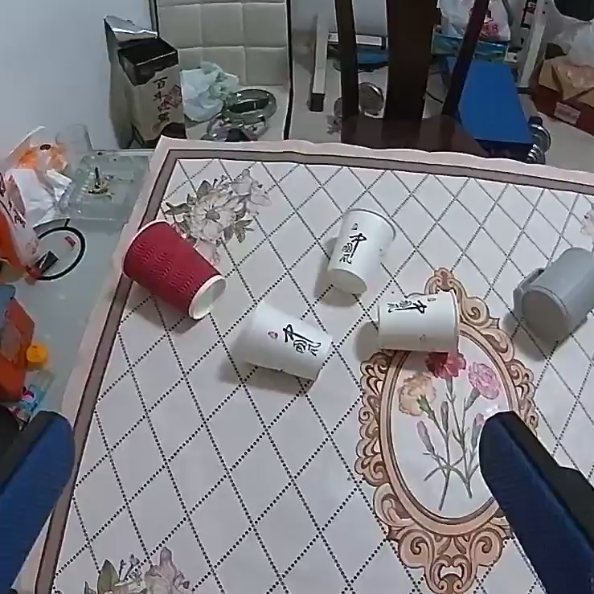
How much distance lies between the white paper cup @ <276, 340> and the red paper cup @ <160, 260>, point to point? 16.9 cm
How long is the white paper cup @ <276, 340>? 9.6 cm
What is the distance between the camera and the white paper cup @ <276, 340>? 51.5 cm
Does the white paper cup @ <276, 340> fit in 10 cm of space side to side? yes
